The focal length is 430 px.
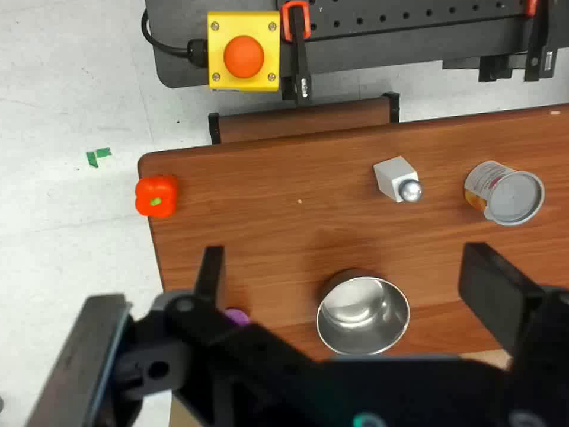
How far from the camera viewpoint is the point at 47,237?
1.309 metres

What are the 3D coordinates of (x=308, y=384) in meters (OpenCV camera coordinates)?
(0.004, 0.031, 0.080)

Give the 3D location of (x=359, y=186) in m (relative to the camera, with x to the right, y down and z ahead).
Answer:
(0.094, -0.034, 0.550)

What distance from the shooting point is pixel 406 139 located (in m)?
0.536

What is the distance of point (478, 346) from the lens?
2.179 ft

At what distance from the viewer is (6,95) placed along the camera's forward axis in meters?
1.154

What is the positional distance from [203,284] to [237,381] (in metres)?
0.041

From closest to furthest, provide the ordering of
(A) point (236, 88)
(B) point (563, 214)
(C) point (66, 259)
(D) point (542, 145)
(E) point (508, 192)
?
(A) point (236, 88) < (E) point (508, 192) < (D) point (542, 145) < (B) point (563, 214) < (C) point (66, 259)

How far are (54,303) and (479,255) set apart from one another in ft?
4.954

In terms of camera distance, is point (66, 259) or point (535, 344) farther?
point (66, 259)

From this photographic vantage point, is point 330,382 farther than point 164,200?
No

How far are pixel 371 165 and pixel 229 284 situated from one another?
24.2 centimetres

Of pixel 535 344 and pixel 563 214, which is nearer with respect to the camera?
pixel 535 344

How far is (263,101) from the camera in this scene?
3.982ft

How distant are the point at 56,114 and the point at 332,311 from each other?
991mm

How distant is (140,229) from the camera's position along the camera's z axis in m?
1.329

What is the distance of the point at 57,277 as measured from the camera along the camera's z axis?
1.358m

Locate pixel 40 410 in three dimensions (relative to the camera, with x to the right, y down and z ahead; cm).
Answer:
(-4.5, 3.6, 7.8)

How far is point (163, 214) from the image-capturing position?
0.479 meters

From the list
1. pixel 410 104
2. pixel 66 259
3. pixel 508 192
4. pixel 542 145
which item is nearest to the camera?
pixel 508 192

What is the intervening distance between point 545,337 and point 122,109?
1.252 meters

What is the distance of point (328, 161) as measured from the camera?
1.756ft

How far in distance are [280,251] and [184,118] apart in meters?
0.772
